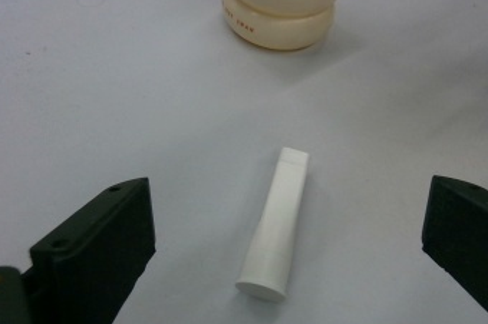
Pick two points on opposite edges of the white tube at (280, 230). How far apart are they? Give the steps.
Actual span ~ 9.2 cm
Opposite edges: (258, 298), (306, 154)
Span in the image = sqrt((306 - 258)**2 + (298 - 154)**2) = 152 px
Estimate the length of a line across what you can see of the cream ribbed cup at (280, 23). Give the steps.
Actual span ~ 9.2 cm
Opposite edges: (227, 23), (330, 23)
Span in the image = 330 - 227 = 103 px
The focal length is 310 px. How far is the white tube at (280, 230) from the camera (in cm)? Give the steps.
Depth = focal length * actual span / span in the image = 310 * 9.2 / 152 = 18.8 cm
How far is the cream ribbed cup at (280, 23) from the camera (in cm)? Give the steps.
Depth = focal length * actual span / span in the image = 310 * 9.2 / 103 = 27.7 cm
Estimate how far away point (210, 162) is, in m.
0.22
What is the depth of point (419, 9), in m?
0.34
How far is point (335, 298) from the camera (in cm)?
17.8
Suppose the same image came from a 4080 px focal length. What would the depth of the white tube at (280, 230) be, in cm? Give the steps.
Depth = focal length * actual span / span in the image = 4080 * 9.2 / 152 = 246.9 cm
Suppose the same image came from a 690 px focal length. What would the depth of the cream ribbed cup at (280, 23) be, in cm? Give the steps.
Depth = focal length * actual span / span in the image = 690 * 9.2 / 103 = 61.6 cm
